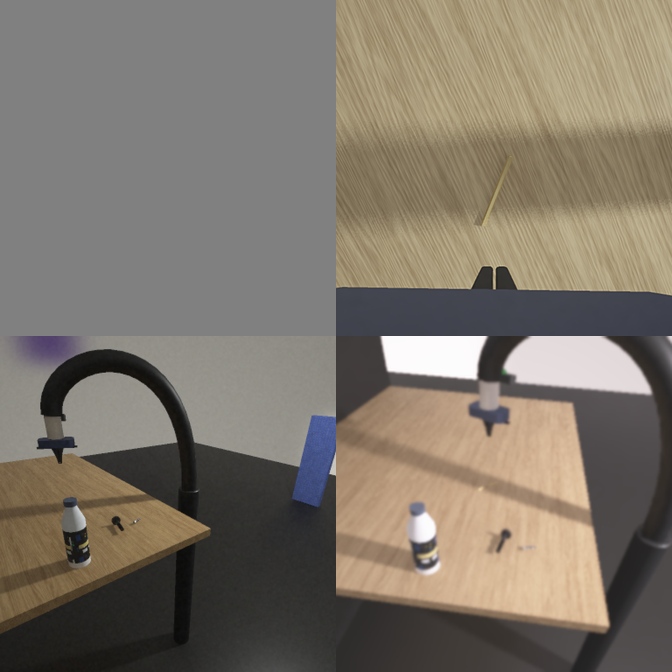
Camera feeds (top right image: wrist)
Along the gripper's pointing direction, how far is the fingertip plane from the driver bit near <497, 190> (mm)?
164
